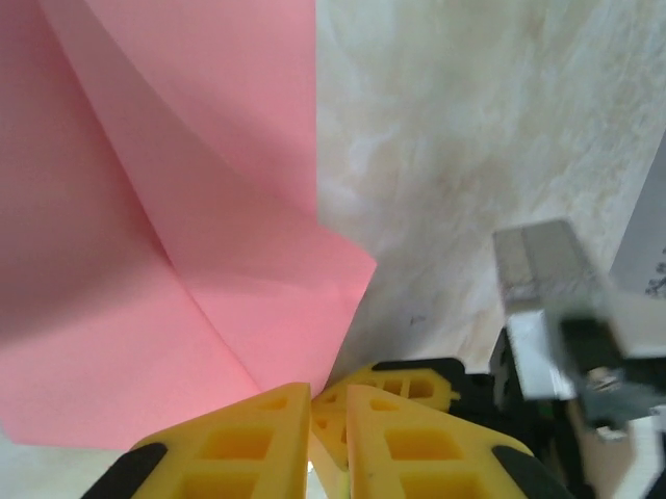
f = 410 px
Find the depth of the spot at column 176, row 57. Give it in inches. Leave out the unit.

3.6

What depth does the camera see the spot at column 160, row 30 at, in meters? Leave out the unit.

0.088

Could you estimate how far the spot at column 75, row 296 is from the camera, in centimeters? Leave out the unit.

9.6

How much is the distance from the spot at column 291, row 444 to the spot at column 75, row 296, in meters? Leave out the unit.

0.065

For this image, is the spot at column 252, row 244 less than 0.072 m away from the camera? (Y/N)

N

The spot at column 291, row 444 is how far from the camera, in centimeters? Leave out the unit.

6.4

